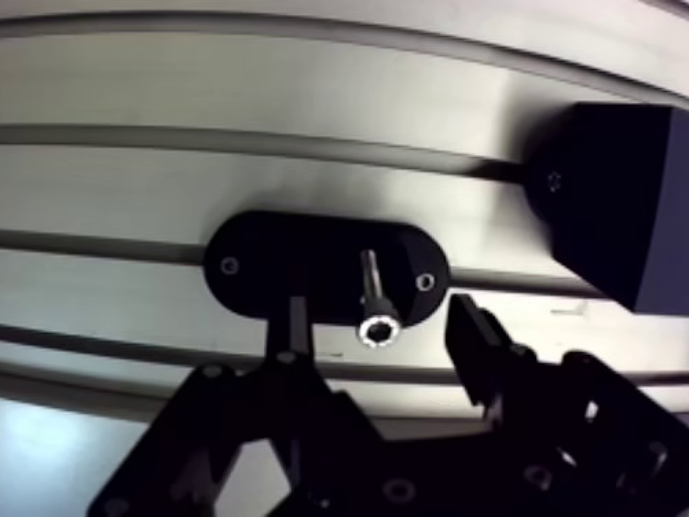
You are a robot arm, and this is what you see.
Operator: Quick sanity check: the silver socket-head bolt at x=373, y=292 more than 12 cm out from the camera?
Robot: yes
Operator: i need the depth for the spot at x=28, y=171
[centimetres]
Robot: ~20.2 cm
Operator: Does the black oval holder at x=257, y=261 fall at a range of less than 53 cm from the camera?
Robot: yes
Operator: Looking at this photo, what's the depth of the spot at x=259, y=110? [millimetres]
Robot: ~206 mm
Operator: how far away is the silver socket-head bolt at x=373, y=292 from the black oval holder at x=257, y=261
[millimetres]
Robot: ~53 mm
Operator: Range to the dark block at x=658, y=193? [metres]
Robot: ~0.158 m
